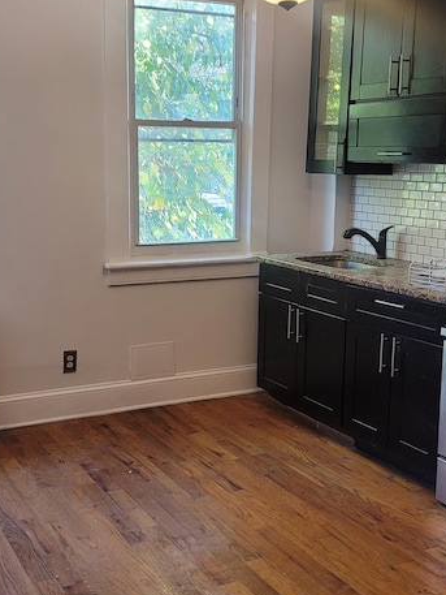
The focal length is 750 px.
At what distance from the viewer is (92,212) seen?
13.4ft

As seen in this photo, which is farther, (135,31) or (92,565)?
(135,31)

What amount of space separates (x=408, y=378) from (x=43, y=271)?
1975 mm

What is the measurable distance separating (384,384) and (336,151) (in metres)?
1.46

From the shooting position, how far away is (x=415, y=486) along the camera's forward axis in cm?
342

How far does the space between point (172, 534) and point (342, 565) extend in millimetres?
671

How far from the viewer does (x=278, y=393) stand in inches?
174

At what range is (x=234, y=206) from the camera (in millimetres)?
4587

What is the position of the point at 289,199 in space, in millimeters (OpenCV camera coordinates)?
(409, -602, 4713)

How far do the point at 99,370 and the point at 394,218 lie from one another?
1.91m

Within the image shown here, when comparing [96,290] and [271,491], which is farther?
[96,290]

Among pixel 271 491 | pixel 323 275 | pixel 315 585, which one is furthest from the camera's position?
pixel 323 275

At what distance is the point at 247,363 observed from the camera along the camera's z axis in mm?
4729

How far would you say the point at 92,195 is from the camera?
4087 millimetres

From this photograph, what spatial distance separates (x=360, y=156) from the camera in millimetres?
4147

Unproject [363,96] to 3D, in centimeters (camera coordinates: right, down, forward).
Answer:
(75, -107, 410)

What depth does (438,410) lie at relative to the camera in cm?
324

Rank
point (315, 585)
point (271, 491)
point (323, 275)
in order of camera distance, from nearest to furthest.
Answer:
point (315, 585) < point (271, 491) < point (323, 275)

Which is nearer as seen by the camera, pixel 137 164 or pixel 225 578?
pixel 225 578

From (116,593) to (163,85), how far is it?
281 centimetres

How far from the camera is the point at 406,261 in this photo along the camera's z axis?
4330 millimetres

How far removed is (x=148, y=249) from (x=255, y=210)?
0.72 m

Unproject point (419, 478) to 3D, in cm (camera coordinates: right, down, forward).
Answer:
(89, 82, 340)
